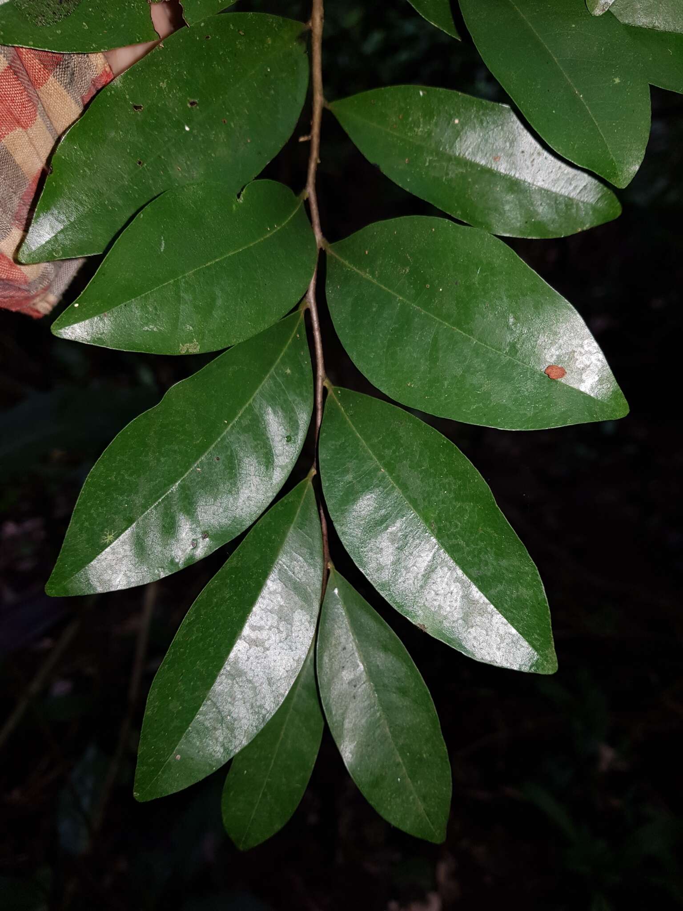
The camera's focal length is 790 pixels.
(1) Check: the green leaflet at (235, 651) nearer than 0.3 meters to camera? True or false?
Solution: true
(2) Check: the spot at (225, 407) nearer than 0.4 meters to camera? True or false?
Solution: true
(3) Check: the spot at (237, 680) nearer than 0.11 meters to camera? True or false?
Solution: false
(4) Check: the spot at (207, 142) nearer than 0.11 meters to camera? True or false?
Solution: false
(5) Check: the spot at (245, 678) nearer than 0.44 meters to camera? True or false?
Solution: true
(6) distance from the spot at (225, 407) to the green leaflet at (235, 651), in m?
Solution: 0.065 meters
